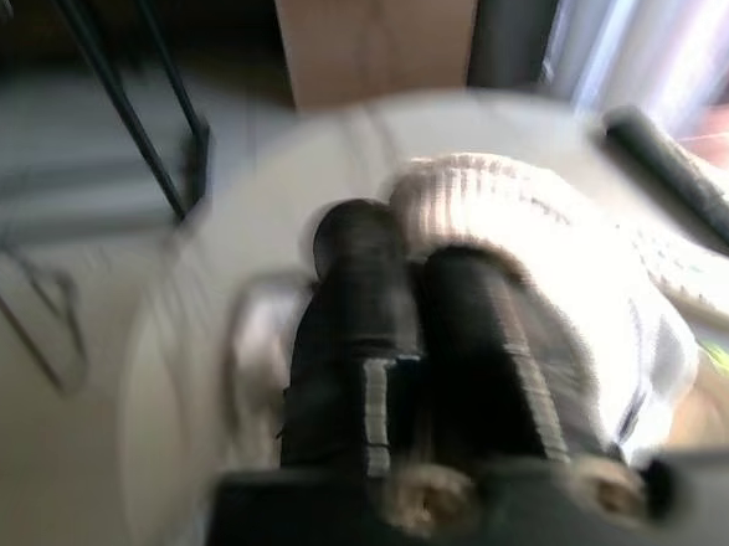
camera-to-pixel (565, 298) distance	8 cm
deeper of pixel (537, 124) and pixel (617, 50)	pixel (617, 50)
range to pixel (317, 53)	93 cm
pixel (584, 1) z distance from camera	81 cm
